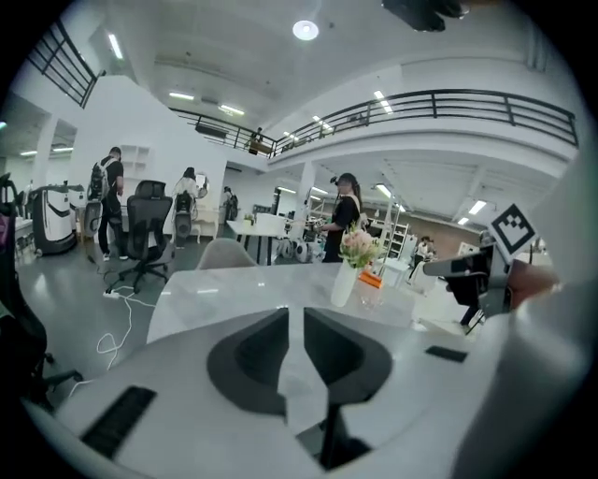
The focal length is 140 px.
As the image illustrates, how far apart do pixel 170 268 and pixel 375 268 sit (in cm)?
344.2

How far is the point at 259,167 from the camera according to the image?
4746 mm

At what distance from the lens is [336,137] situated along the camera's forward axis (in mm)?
2362

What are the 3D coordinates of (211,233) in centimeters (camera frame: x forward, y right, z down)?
(292.9, -193.7, -13.1)

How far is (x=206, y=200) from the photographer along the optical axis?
2.833m

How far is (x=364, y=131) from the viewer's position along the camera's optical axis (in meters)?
1.910

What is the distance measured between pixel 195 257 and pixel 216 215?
109.3 cm

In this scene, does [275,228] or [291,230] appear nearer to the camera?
[275,228]

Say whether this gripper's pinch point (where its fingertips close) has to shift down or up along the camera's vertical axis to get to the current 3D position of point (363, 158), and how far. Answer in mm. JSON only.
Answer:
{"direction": "up", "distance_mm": 1621}

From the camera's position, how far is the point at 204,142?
2391 millimetres

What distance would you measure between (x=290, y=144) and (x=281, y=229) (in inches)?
162.14

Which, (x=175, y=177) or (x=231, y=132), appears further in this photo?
(x=231, y=132)

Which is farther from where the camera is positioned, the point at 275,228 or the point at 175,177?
the point at 175,177

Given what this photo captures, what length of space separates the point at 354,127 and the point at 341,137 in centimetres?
59.7

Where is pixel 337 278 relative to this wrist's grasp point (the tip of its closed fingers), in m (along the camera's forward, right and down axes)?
(0.415, 0.152, 0.099)

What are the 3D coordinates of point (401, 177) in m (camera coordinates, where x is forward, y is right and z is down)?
(2.983, 2.709, -1.604)

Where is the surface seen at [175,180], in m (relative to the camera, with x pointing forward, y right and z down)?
(2.248, -2.508, -1.222)

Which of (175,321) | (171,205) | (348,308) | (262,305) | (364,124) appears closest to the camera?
(175,321)

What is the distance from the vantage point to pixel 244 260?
0.961m

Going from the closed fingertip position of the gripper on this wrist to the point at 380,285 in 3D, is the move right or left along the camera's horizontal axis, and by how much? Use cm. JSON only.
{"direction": "right", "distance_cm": 49.7}

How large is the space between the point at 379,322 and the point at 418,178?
12.752 feet

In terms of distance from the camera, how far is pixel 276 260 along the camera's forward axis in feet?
9.429

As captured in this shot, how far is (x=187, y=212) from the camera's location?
209.3cm

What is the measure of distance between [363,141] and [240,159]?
3892 mm

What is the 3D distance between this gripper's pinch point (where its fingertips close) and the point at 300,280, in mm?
598

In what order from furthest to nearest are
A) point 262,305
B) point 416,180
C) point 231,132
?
point 231,132
point 416,180
point 262,305

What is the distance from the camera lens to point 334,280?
2.496 ft
